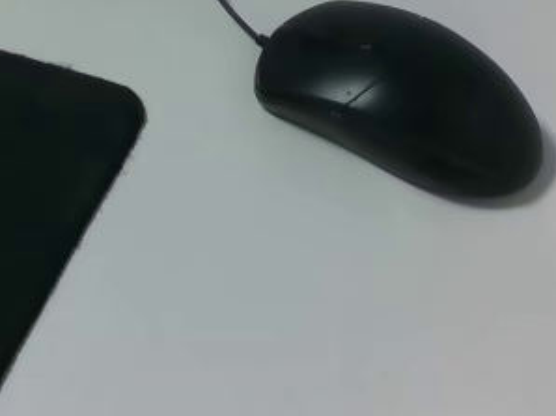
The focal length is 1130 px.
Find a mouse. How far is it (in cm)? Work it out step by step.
Position in the image: (368, 75)
Edges: (277, 30), (542, 162)
Size in pixels = sqrt((542 - 277)^2 + (162 - 30)^2) = 296 px
True size: about 11.1 cm
Distance from the camera = focal length * true size / size in pixels = 1130 * 11.1 / 296 = 42.4 cm
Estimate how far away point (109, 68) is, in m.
0.478
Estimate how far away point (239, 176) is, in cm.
43.8
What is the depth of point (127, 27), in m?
0.492
